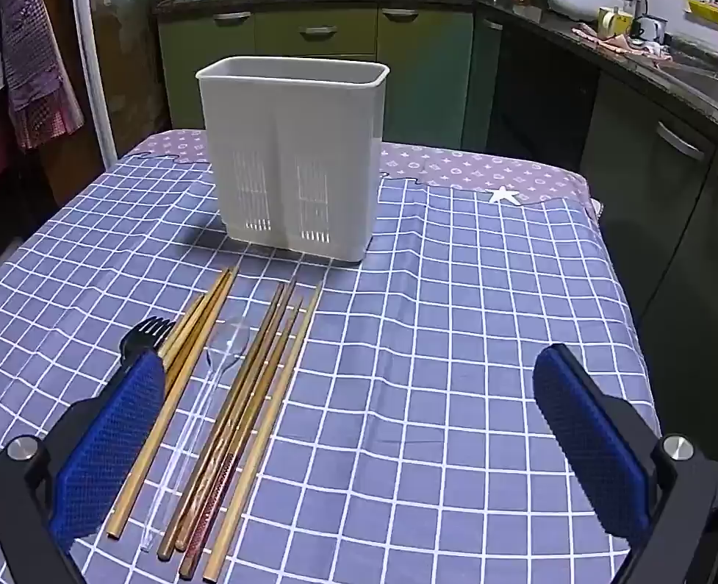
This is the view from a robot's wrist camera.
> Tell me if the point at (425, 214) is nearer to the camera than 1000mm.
yep
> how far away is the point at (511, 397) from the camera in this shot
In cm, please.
29.0cm, roughly.
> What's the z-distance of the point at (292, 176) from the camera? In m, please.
Somewhere near 0.342m.
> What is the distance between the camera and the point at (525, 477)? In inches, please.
The camera is 9.7in from the point at (525, 477).
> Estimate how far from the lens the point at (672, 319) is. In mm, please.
The point at (672, 319) sits about 732mm away.
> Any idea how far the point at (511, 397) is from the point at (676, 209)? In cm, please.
~67.4cm
